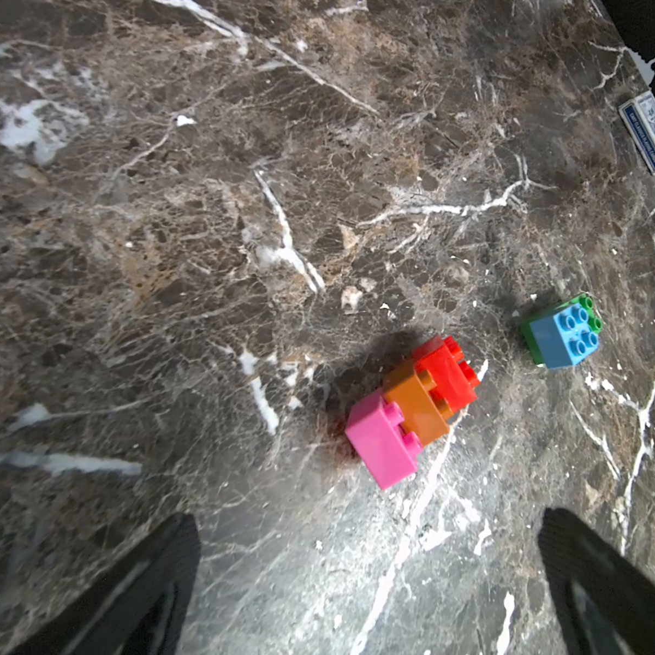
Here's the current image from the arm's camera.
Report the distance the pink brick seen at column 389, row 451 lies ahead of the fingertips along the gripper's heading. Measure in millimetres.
59 millimetres.
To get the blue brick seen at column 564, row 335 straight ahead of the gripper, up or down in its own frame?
Down.
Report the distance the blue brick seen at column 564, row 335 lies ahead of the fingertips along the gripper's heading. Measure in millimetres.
144 millimetres.
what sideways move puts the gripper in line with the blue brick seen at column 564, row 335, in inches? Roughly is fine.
5 inches to the right.
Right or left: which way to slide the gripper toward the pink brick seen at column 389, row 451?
Right.
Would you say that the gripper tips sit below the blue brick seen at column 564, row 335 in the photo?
Yes.
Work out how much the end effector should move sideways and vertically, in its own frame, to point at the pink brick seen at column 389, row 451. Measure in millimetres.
11 millimetres to the right, 36 millimetres down.
